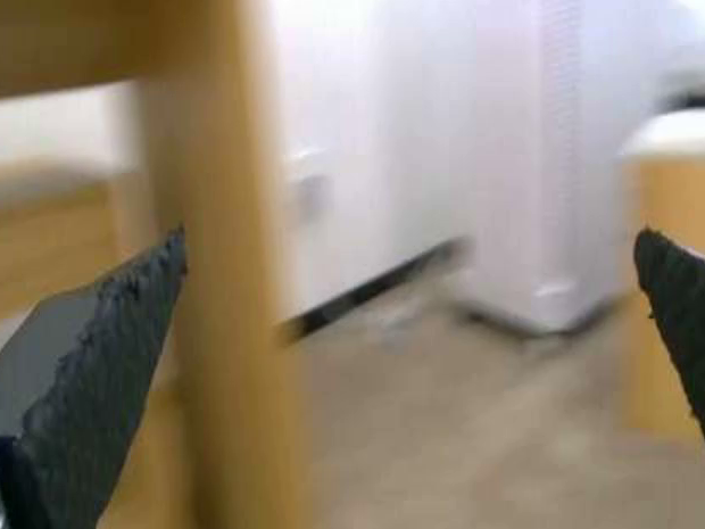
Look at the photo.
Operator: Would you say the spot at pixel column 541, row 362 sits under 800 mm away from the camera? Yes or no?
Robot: No
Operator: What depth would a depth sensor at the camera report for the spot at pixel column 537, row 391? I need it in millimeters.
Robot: 1223
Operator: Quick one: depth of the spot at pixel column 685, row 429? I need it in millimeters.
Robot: 992
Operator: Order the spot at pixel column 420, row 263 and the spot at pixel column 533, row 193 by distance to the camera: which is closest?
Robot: spot at pixel column 533, row 193
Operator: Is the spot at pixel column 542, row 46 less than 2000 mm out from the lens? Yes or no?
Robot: Yes
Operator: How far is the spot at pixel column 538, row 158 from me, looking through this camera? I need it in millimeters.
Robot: 1196
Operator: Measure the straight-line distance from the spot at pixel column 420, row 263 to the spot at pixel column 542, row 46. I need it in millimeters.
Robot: 800
